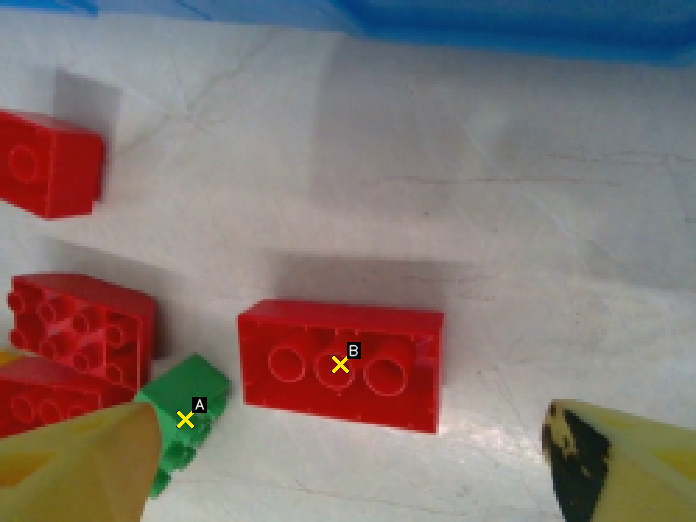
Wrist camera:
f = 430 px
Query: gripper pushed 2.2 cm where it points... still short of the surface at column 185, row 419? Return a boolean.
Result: True
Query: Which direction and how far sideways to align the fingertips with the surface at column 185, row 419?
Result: Looks like 5.6 cm left.
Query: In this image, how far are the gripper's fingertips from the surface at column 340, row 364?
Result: Distance is 3.9 cm.
